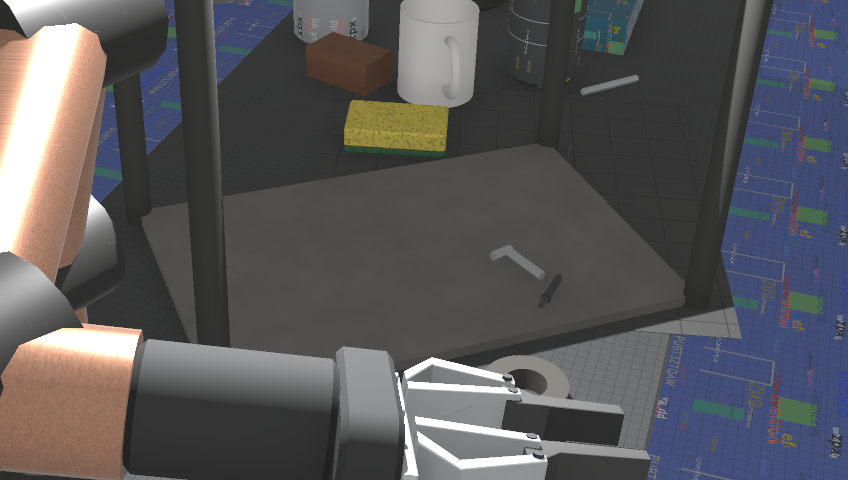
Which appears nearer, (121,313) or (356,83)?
(121,313)

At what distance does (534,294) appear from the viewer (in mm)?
1012

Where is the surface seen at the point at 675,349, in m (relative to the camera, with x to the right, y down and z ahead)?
(0.443, 0.193, 2.214)

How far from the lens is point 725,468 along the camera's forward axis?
6.456ft

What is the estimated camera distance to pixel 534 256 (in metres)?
1.058

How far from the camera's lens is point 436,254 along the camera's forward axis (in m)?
1.054

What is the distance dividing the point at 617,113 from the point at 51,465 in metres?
0.921

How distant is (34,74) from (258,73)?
0.778 m

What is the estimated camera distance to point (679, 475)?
1950mm

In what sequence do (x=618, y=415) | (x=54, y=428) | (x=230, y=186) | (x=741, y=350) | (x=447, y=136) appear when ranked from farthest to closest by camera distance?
(x=741, y=350), (x=447, y=136), (x=230, y=186), (x=618, y=415), (x=54, y=428)

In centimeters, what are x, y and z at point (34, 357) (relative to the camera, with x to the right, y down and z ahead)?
(-14.5, 4.4, 46.7)

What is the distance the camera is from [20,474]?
0.790m

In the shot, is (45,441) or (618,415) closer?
(45,441)

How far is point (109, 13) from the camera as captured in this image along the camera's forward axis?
0.620 m

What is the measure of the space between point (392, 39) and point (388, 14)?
70mm

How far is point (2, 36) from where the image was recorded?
590mm

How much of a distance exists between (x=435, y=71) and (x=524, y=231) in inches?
9.99
